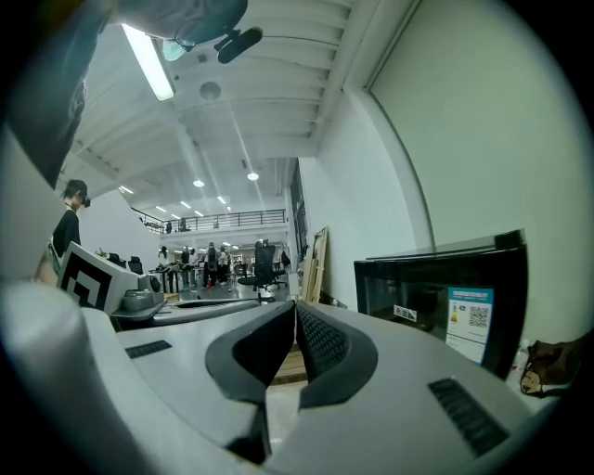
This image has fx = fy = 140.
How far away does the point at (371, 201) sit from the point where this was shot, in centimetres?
102.3
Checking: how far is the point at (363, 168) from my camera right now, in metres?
1.057
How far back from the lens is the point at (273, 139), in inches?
73.0
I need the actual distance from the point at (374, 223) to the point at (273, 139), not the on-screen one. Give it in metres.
1.862
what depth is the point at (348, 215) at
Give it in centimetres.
138.2
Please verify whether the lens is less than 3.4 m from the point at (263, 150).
yes
